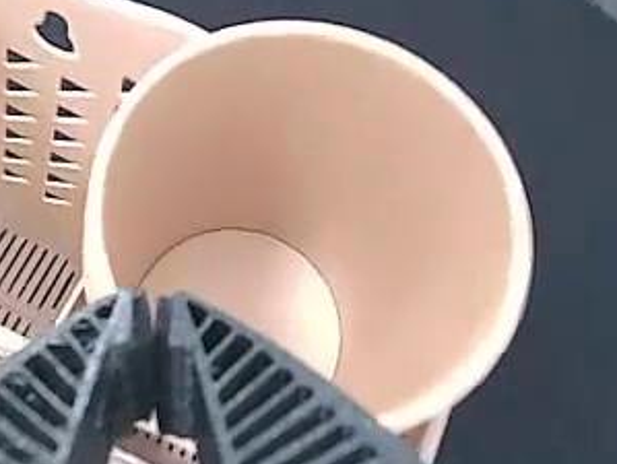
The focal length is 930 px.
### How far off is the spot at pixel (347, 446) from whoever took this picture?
9.9 cm

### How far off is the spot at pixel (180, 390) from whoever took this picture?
12.0 cm

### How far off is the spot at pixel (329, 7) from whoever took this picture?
37.2 cm

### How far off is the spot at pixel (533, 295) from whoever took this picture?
36.4 cm

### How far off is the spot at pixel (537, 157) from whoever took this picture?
37.8 cm

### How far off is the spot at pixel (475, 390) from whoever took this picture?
35.0 cm

